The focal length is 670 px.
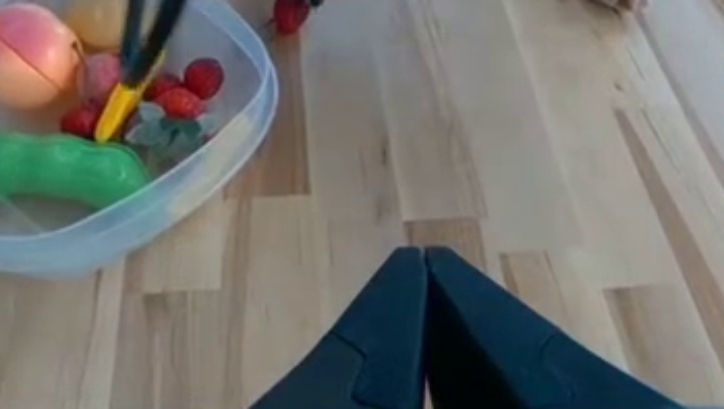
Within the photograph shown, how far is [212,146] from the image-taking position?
29.5 centimetres

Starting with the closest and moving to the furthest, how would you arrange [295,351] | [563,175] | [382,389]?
[382,389]
[295,351]
[563,175]

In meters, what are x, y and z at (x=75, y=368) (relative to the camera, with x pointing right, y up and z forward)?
(-0.117, -0.067, 0.281)

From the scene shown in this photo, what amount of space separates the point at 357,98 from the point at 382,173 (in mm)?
52

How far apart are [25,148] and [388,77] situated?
19.2 centimetres

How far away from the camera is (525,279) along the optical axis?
319mm

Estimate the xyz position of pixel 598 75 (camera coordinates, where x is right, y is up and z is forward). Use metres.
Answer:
(0.141, 0.077, 0.397)

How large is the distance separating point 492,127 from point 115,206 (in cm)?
19.9

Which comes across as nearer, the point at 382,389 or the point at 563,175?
the point at 382,389

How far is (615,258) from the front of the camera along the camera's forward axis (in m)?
0.329

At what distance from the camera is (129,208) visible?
0.937 ft

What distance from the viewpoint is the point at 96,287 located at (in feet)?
0.988

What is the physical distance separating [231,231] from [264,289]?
3.4 cm

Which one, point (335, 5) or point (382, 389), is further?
point (335, 5)

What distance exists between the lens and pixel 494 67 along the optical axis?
395 mm

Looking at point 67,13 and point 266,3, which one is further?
point 266,3

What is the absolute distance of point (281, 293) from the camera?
306mm

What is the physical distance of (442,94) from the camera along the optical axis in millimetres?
380

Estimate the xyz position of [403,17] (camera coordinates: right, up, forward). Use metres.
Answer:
(0.026, 0.116, 0.414)

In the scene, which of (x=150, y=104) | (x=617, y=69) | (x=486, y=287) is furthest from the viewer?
(x=617, y=69)

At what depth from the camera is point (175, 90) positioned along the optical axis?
32.1 cm

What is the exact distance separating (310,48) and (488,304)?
12.94 inches

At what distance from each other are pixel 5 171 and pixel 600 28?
34.5cm
